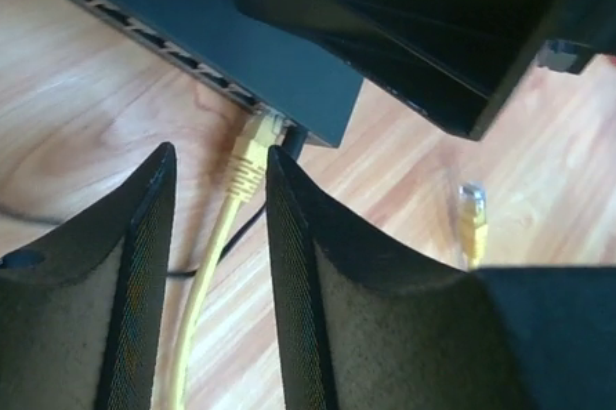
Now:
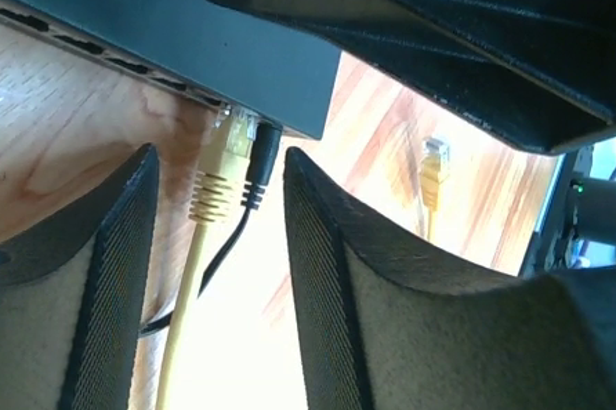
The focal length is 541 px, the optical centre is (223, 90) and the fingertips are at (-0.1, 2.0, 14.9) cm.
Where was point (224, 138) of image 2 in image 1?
[254, 131]
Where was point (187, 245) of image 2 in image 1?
[216, 213]
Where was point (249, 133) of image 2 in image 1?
[275, 129]
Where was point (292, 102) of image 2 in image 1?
[315, 111]
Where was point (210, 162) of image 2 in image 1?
[241, 147]
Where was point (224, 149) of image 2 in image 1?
[253, 139]
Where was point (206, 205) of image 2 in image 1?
[234, 180]
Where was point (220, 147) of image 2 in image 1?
[250, 136]
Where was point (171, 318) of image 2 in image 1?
[197, 269]
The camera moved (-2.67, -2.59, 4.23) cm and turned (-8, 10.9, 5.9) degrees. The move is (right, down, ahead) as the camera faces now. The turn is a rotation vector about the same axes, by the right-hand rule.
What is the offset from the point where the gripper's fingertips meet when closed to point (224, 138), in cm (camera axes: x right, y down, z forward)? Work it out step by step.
In image 1: (254, 131)
Lens distortion: small
Without the rotation = (254, 131) rotated by (8, -10.9, -5.9) degrees = (151, 57)
Disparity in y = 57 - 138 = -81 px
Pixels from centre = 57 - 90 = -33 px
Depth = (focal length * move down - pixels from centre * move ahead) / disparity = (541 * (-2.59) - (-33) * 4.23) / (-81) = (-1401.19 - (-139.59)) / (-81) = -1261.6 / (-81) = 15.6 cm
Right of the camera = (x - centre x) * depth / focal length = (224 - 223) * 15.6 / 541 = 0.0 cm
Down from the camera = (y - centre y) * depth / focal length = (138 - 90) * 15.6 / 541 = 1.4 cm
From the fingertips = (right, down, depth) - fingertips = (0.0, 1.4, 15.6) - (-0.1, 2.0, 14.9) = (0.1, -0.6, 0.7) cm
Between the fingers? maybe
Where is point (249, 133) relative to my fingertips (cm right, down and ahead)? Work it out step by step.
In image 1: (275, 129)
Lens distortion: small
Without the rotation = (275, 129) rotated by (8, -10.9, -5.9) degrees = (172, 53)
Disparity in y = 53 - 133 = -80 px
Pixels from centre = 53 - 90 = -37 px
Depth = (focal length * move down - pixels from centre * move ahead) / disparity = (541 * (-2.59) - (-37) * 4.23) / (-80) = (-1401.19 - (-156.51)) / (-80) = -1244.68 / (-80) = 15.6 cm
Right of the camera = (x - centre x) * depth / focal length = (249 - 223) * 15.6 / 541 = 0.7 cm
Down from the camera = (y - centre y) * depth / focal length = (133 - 90) * 15.6 / 541 = 1.2 cm
From the fingertips = (right, down, depth) - fingertips = (0.7, 1.2, 15.6) - (-0.1, 2.0, 14.9) = (0.8, -0.8, 0.7) cm
Between the fingers? maybe
